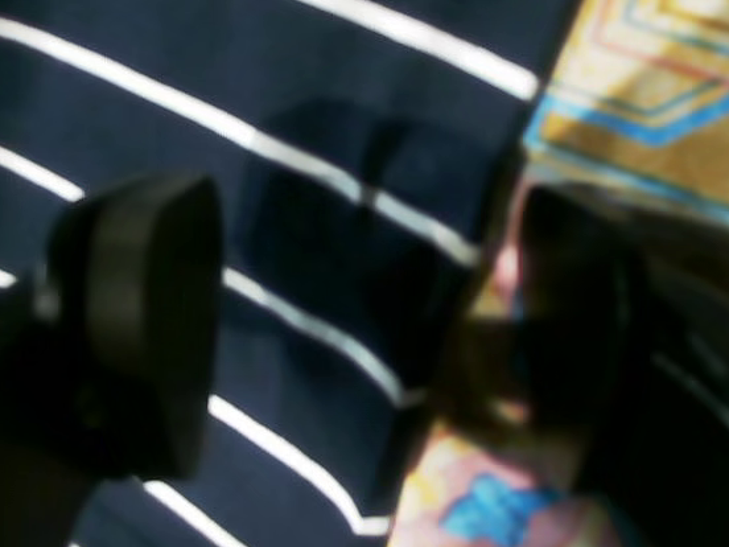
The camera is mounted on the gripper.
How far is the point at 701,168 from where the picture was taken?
I'd estimate 102 millimeters.
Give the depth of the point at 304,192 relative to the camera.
About 123 millimeters.
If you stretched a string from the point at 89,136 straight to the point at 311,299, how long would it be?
Somewhere around 47 millimeters.
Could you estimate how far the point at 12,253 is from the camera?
137 millimeters or so.
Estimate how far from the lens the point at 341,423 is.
Roughly 129 millimeters.
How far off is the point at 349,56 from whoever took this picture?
Depth: 115 millimeters.
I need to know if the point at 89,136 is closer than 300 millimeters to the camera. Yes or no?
Yes
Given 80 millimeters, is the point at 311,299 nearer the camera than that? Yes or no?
No
